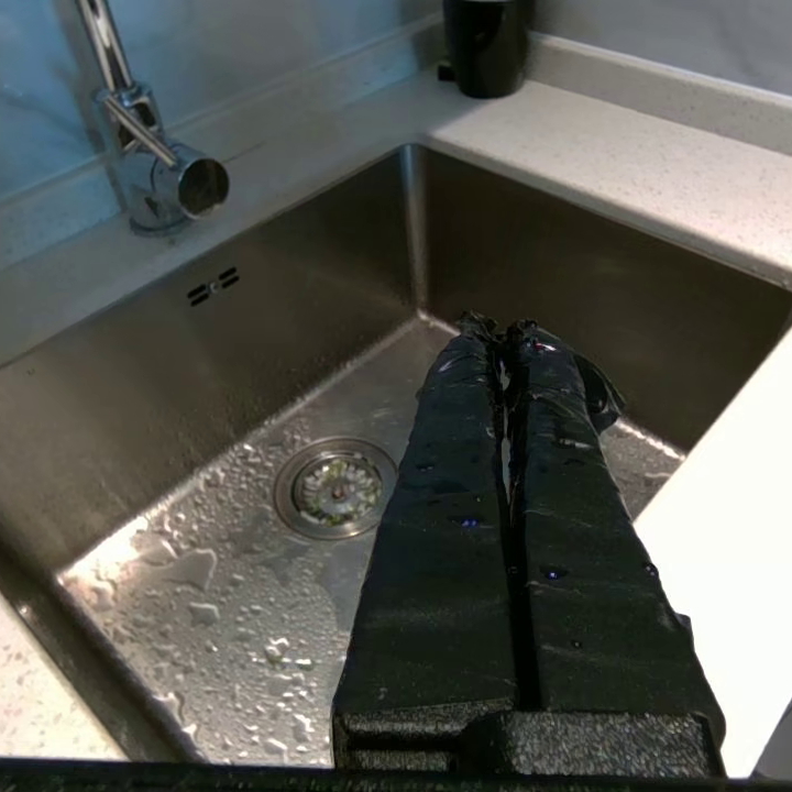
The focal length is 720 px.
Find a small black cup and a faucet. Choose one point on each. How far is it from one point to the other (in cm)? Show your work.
Small black cup: at (496, 80), depth ~ 71.5 cm
Faucet: at (174, 183), depth ~ 51.6 cm
Difference across the image ~ 30.1 cm
Depth difference = 71.5 - 51.6 = 19.9 cm
Distance = sqrt(difference across the image**2 + depth difference**2) = sqrt(30.1**2 + 19.9**2) = 36.1 cm
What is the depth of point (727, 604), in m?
0.338
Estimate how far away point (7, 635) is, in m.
0.349
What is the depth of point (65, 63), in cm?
53.8
